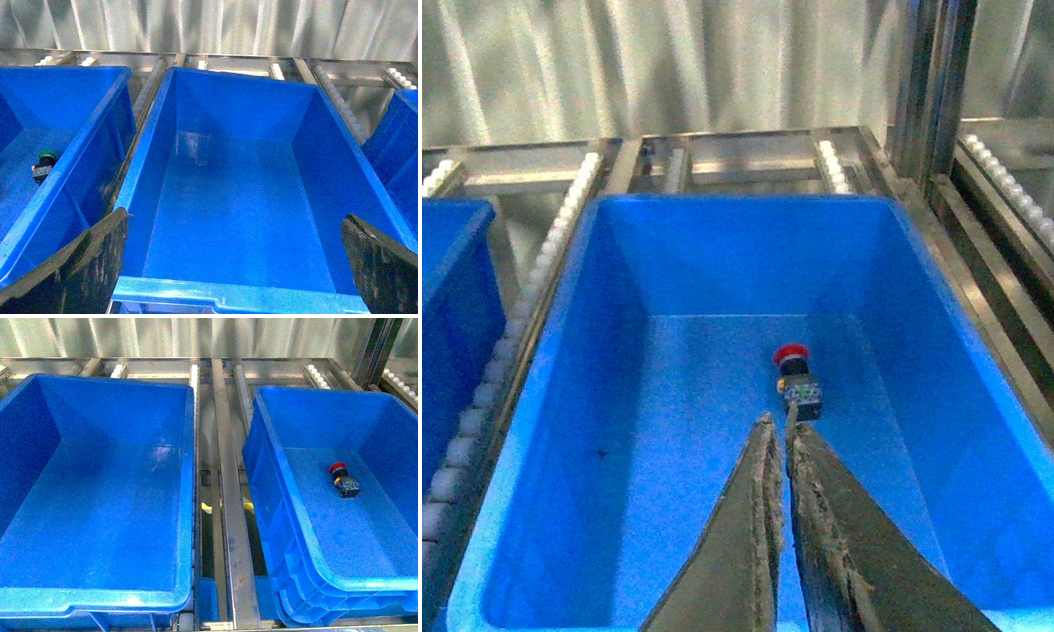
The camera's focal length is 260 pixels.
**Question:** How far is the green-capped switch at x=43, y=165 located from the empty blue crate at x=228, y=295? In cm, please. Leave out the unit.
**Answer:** 49.2

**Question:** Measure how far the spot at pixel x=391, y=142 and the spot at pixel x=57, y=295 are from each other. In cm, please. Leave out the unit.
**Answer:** 62.7

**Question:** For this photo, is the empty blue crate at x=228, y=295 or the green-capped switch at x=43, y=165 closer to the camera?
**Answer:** empty blue crate

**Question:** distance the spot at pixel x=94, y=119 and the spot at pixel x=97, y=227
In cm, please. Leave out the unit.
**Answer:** 37.0

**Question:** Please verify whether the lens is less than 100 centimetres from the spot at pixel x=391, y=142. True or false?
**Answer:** True

